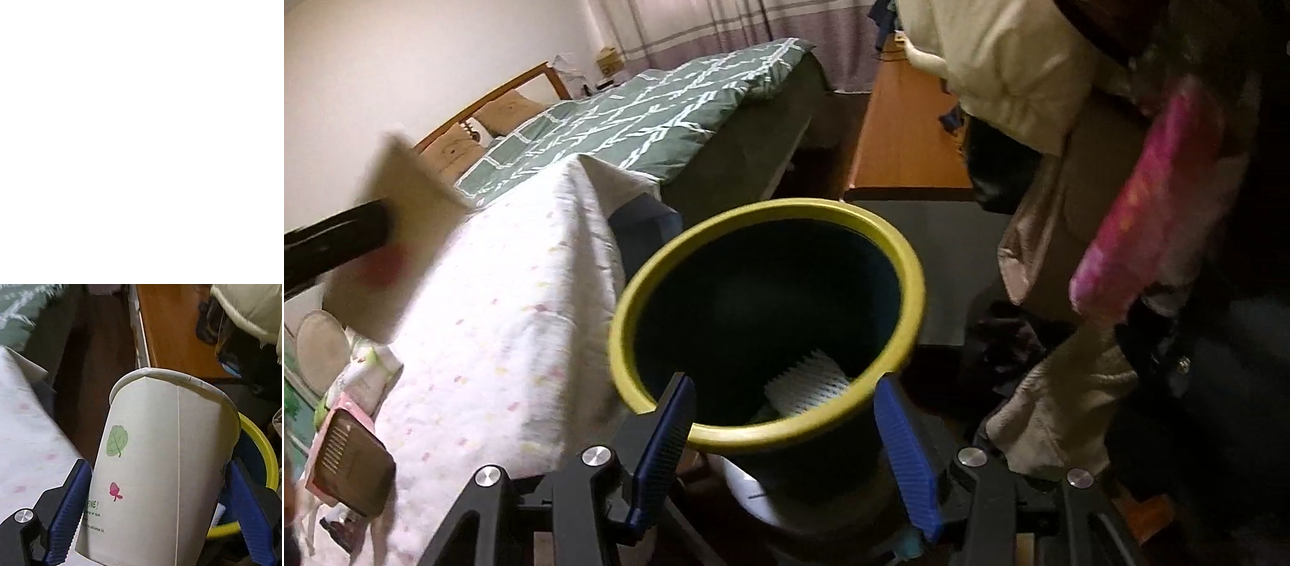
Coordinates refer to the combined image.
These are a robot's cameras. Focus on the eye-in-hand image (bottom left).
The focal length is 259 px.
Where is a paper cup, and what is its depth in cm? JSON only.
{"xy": [157, 482], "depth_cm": 9.2}
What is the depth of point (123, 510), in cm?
8.9
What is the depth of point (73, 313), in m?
1.69
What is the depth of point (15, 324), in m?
0.84
